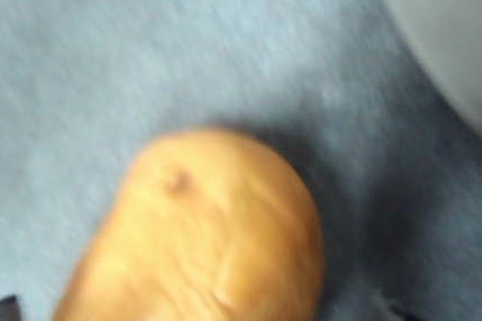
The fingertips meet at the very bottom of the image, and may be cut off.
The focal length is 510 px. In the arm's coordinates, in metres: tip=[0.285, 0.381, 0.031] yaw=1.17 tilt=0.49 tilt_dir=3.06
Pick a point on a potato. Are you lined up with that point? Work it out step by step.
Potato: at (187, 303)
Where the gripper would land: (205, 308)
Offset right in the picture ≈ 0.002 m
Offset up in the picture ≈ 0.004 m
Picture right, in the arm's axes = (cos(yaw), sin(yaw)) = (cos(1.17), sin(1.17)) = (0.390, 0.921)
Picture up, in the arm's axes = (-sin(yaw), cos(yaw)) = (-0.921, 0.390)
Move = offset right × picture right + offset up × picture up = 0.002 × (0.390, 0.921) + 0.004 × (-0.921, 0.390) = (-0.003, 0.003) m
Goal = tip + move = (0.285, 0.381) + (-0.003, 0.003) = (0.282, 0.384) m
Length of the move = √((-0.003)² + 0.003²) = 0.004 m
Lined up (within 0.02 m)? 0.004 < 0.02, so yes
